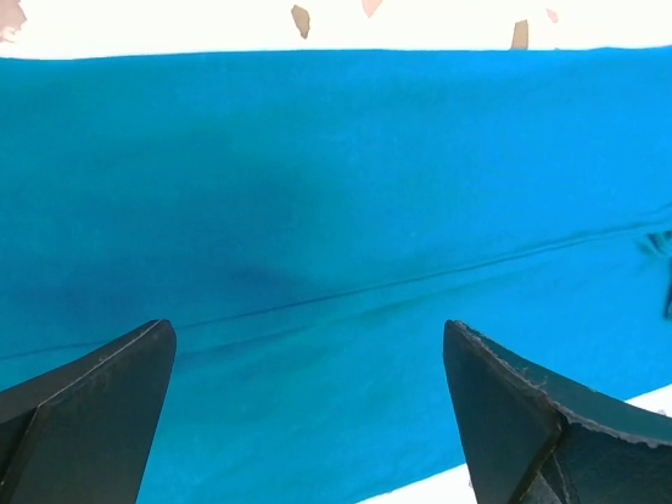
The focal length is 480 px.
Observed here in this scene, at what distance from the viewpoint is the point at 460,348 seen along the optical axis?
0.422ft

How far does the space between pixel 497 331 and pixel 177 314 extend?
0.160 meters

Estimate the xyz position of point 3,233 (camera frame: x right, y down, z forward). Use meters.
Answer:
(-0.113, -0.006, 0.159)

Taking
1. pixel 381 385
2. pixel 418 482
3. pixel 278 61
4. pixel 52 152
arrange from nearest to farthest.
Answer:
pixel 52 152
pixel 278 61
pixel 381 385
pixel 418 482

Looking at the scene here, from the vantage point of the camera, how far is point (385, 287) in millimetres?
218

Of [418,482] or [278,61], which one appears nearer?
[278,61]

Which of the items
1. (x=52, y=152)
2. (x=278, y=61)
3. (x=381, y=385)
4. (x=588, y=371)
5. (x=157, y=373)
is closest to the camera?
(x=157, y=373)

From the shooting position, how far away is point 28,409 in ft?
0.259

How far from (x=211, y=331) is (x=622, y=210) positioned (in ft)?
0.746

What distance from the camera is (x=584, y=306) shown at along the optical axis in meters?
0.267

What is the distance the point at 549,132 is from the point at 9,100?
0.742 ft

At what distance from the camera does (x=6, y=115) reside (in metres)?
0.152

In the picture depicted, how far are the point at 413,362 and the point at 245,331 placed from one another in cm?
8.6

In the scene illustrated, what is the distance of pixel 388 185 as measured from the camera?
0.207 meters

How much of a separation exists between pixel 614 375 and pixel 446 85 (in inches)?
8.25

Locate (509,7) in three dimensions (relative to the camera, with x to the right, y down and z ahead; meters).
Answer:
(0.078, -0.109, 0.211)

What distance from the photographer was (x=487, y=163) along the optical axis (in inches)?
8.78

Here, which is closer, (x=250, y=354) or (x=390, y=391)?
(x=250, y=354)

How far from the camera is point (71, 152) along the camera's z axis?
16.1 centimetres

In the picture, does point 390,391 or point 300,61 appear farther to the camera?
point 390,391

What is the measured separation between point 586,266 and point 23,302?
0.266 m

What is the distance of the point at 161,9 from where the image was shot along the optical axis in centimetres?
16.3

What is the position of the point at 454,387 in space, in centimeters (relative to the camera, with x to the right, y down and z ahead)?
(3.4, 3.8, 13.4)
